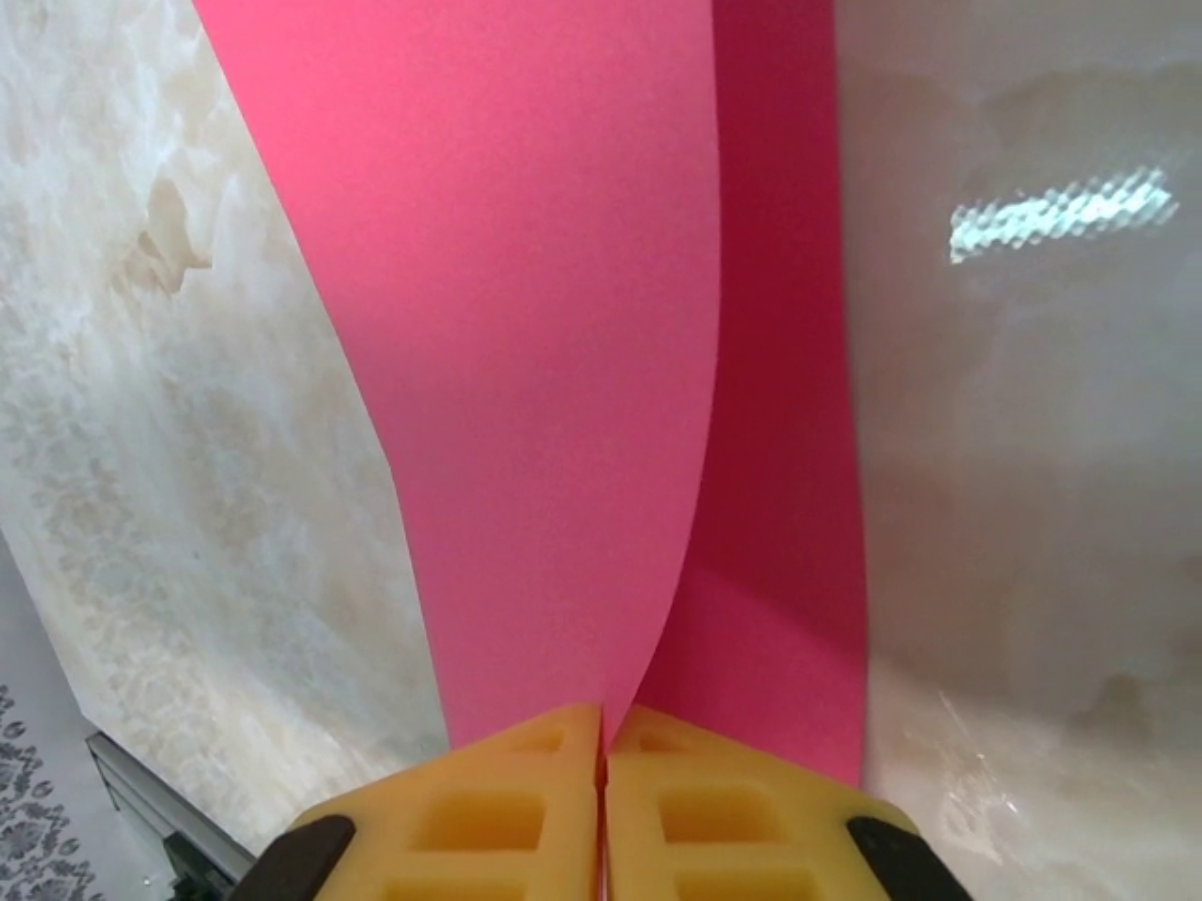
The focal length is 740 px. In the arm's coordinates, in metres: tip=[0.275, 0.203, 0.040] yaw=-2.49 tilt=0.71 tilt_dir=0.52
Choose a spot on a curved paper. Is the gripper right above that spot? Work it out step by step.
Curved paper: at (494, 169)
Spot straight below the gripper: (732, 631)
Gap right in the picture ≈ -0.046 m
Gap up in the picture ≈ 0.068 m
Picture right, in the arm's axes = (cos(yaw), sin(yaw)) = (cos(-2.49), sin(-2.49)) = (-0.795, -0.606)
Picture up, in the arm's axes = (-sin(yaw), cos(yaw)) = (0.606, -0.795)
Move = gap right · picture right + gap up · picture up = -0.046 · (-0.795, -0.606) + 0.068 · (0.606, -0.795) = (0.078, -0.026) m
Target = tip + move = (0.275, 0.203) + (0.078, -0.026) = (0.353, 0.177) m
Length of the move = √(0.078² + (-0.026)²) = 0.082 m
Lined up (within 0.02 m)? 0.082 ≥ 0.02, so no
